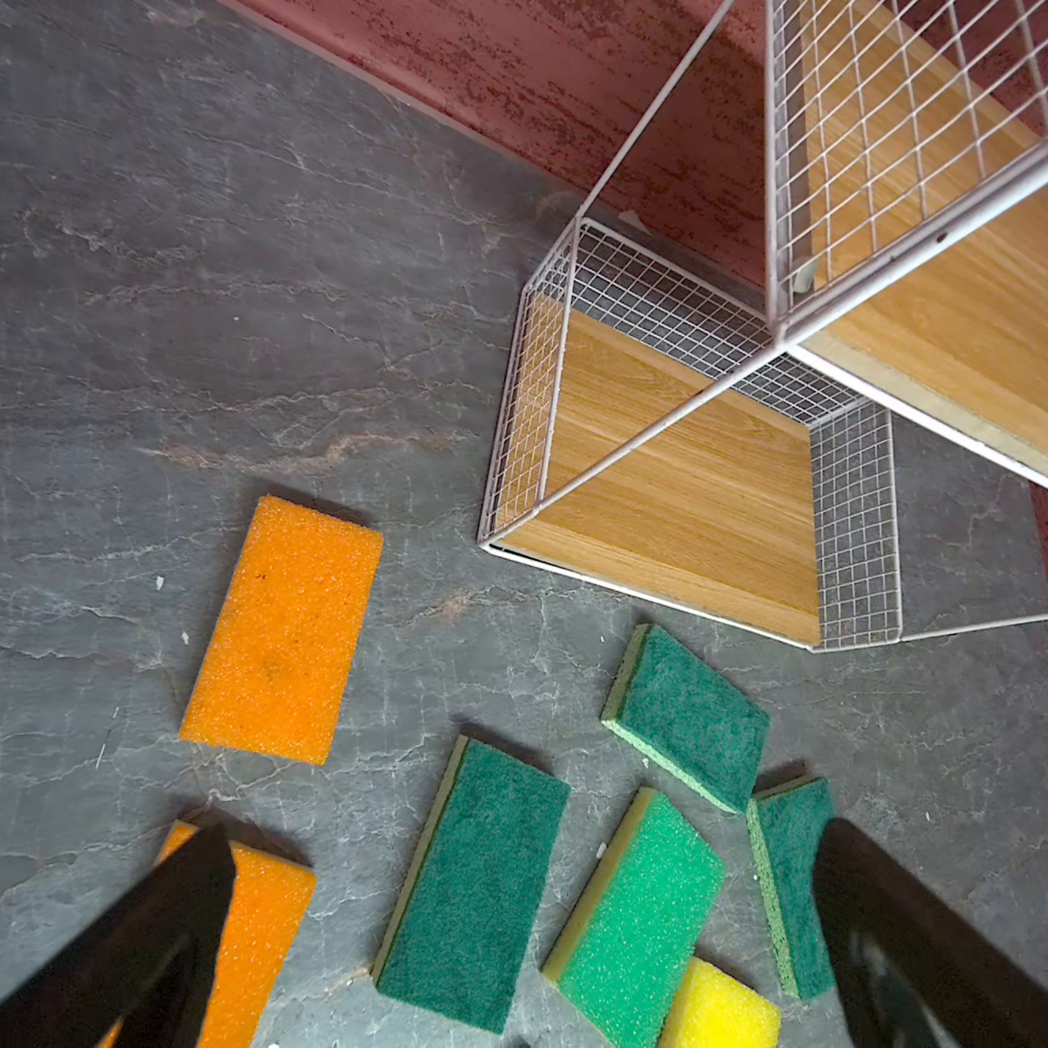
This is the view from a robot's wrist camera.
- From the camera's view, which of right or left makes the statement 'the dark green sponge near (x=788, y=813) lies to the ___ of the orange sponge near (x=287, y=627)' true?
(A) left
(B) right
- (B)
- Turning the photo upside down by spinning it 180 degrees, on which side would the orange sponge near (x=287, y=627) appear, right or left?
(A) left
(B) right
- (B)
- If the photo is rotated 90 degrees clockwise, which ends up farther right: the dark green sponge near (x=788, y=813) or the orange sponge near (x=287, y=627)?
(A) the orange sponge
(B) the dark green sponge
- (A)
